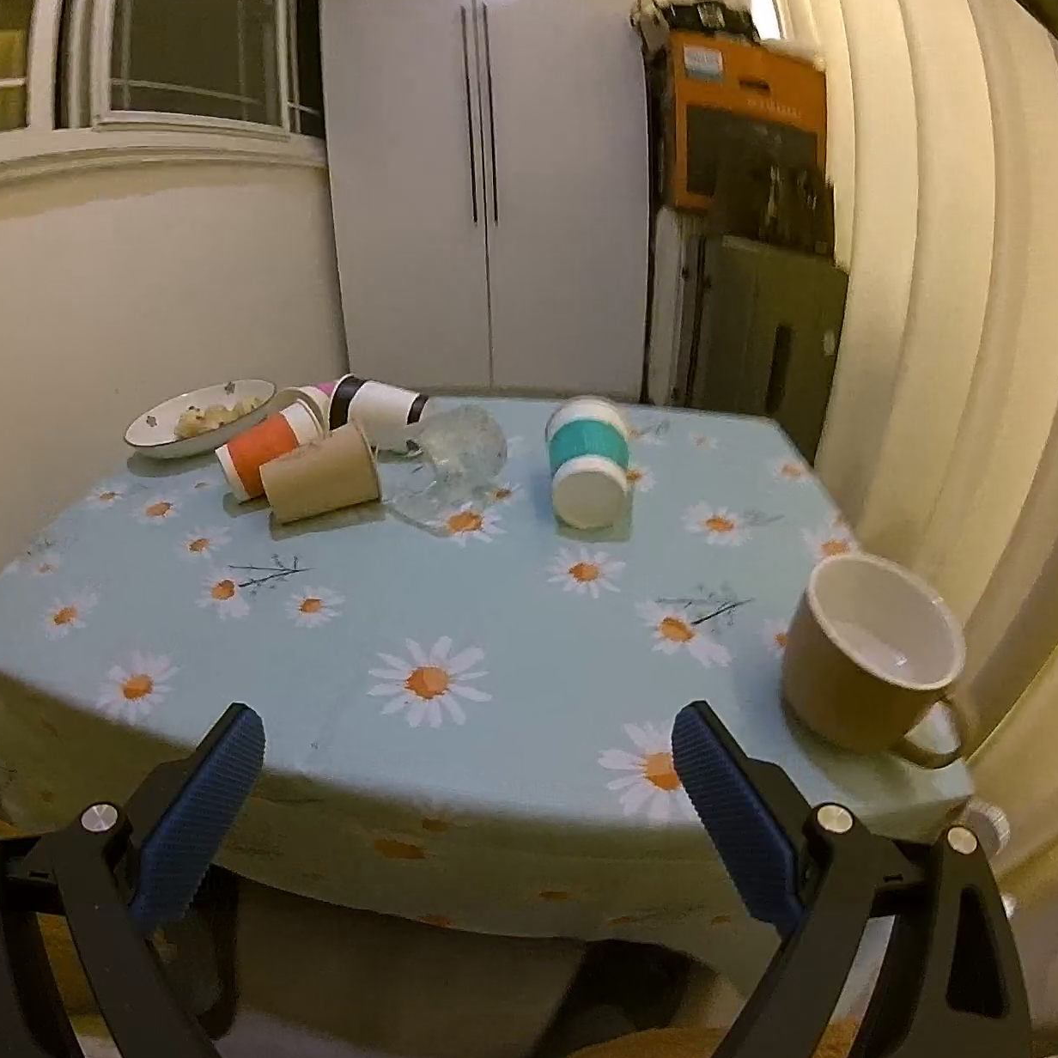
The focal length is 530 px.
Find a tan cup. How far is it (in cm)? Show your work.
Location: (325, 475)
Edges: (310, 443), (328, 510)
Size in pixels = sqrt((328 - 310)**2 + (510 - 443)**2) = 69 px
Actual size ~ 5.5 cm
Depth = focal length * actual size / size in pixels = 530 * 5.5 / 69 = 42.2 cm
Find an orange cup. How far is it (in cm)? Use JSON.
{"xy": [287, 428], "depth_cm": 43.2}
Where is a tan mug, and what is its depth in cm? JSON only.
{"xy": [873, 646], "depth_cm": 24.4}
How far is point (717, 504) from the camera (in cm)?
41.2
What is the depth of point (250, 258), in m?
1.120
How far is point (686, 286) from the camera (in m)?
1.143
